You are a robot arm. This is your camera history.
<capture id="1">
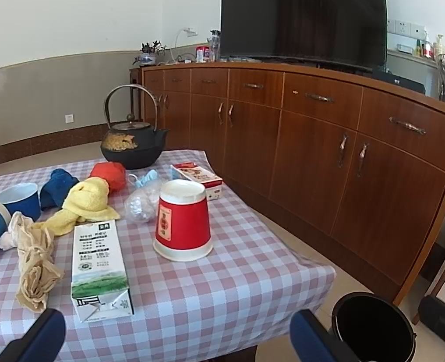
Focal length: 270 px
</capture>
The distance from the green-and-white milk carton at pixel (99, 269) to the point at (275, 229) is 112 centimeters.
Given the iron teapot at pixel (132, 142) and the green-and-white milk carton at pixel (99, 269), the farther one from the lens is the iron teapot.
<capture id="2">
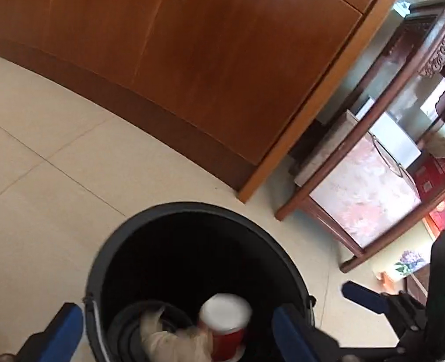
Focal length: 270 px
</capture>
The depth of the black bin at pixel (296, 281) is 29 centimeters.
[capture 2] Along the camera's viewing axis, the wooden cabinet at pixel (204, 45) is 54 centimeters out.
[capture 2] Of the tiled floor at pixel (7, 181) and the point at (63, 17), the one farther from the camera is the point at (63, 17).
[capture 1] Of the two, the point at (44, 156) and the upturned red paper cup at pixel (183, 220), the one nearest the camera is the upturned red paper cup at pixel (183, 220).
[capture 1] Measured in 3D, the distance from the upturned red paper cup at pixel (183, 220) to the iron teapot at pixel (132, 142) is 31 centimeters.
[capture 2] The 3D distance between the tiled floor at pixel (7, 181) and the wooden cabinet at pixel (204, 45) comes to 52 centimeters.
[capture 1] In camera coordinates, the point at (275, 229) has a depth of 127 centimeters.
